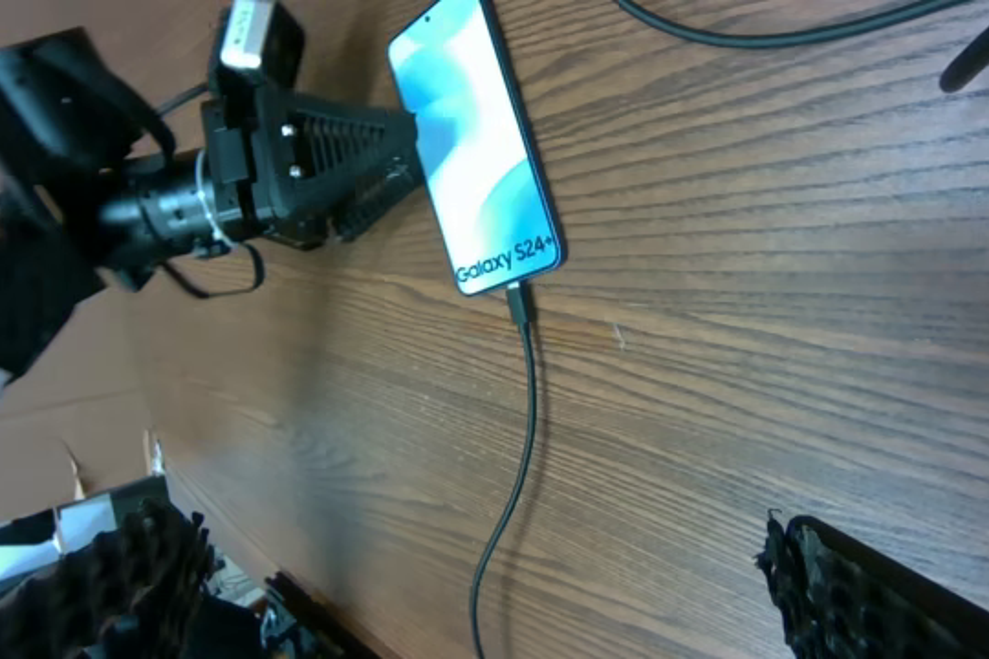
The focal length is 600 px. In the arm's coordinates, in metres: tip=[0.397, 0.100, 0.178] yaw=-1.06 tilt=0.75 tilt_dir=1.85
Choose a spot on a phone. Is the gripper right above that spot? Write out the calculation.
Phone: at (447, 54)
Spot straight below the gripper: (825, 324)
Offset right in the picture ≈ -0.203 m
Offset up in the picture ≈ 0.117 m
Picture right, in the arm's axes = (cos(yaw), sin(yaw)) = (cos(-1.06), sin(-1.06)) = (0.489, -0.872)
Picture up, in the arm's axes = (-sin(yaw), cos(yaw)) = (0.872, 0.489)
Move = offset right · picture right + offset up · picture up = -0.203 · (0.489, -0.872) + 0.117 · (0.872, 0.489) = (0.003, 0.234) m
Goal = tip + move = (0.397, 0.100) + (0.003, 0.234) = (0.400, 0.334) m
Length of the move = √(0.003² + 0.234²) = 0.234 m
Lined up (within 0.02 m)? 0.234 ≥ 0.02, so no
